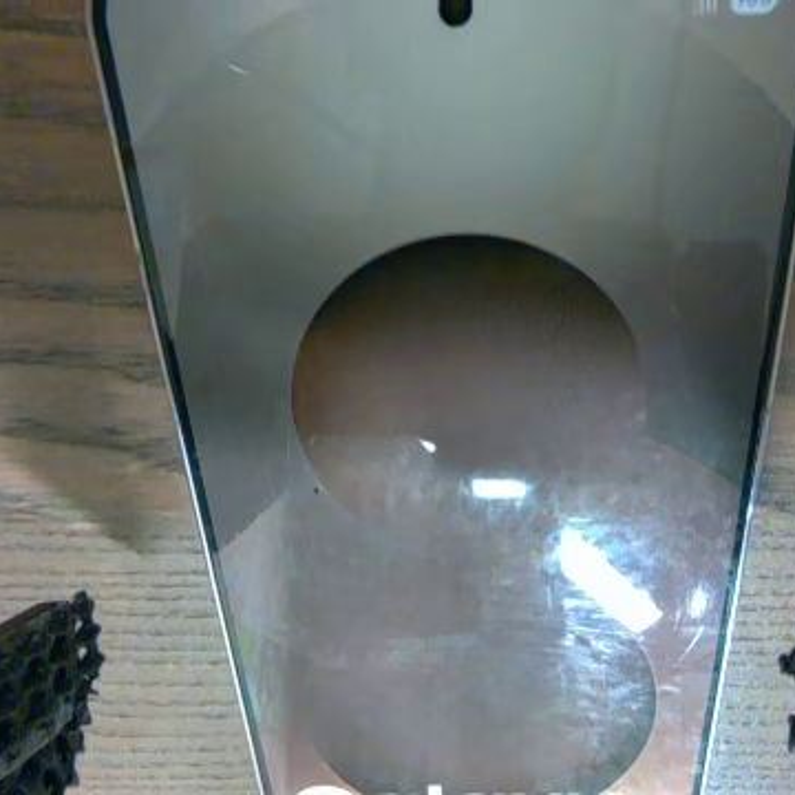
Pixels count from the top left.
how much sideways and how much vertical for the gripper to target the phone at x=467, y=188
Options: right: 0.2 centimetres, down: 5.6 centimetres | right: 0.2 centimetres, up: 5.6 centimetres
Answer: right: 0.2 centimetres, up: 5.6 centimetres
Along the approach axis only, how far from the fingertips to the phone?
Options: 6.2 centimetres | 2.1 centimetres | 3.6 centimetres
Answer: 2.1 centimetres
